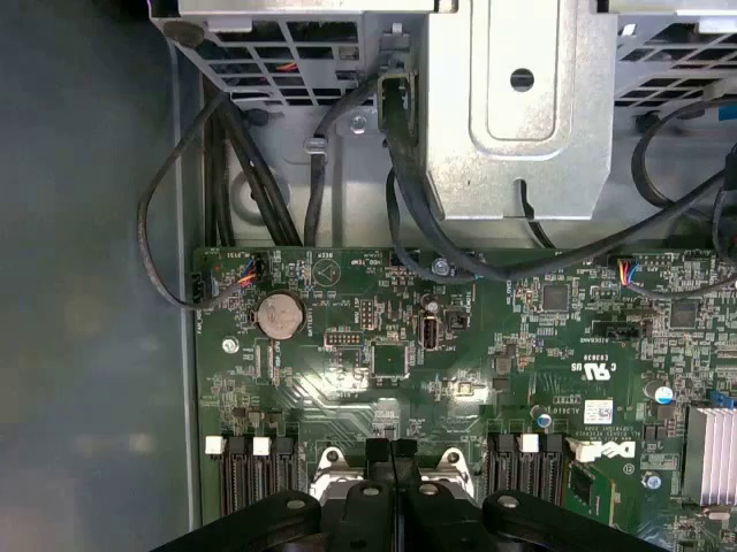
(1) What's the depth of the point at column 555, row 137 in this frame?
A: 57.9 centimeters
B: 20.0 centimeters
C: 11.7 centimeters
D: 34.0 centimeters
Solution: C
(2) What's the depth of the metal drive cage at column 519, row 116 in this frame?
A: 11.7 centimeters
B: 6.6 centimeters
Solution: A
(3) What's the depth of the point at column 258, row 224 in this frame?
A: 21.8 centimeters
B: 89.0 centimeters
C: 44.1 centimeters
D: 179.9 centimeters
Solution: A
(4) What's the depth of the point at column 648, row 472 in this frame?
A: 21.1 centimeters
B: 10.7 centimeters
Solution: A
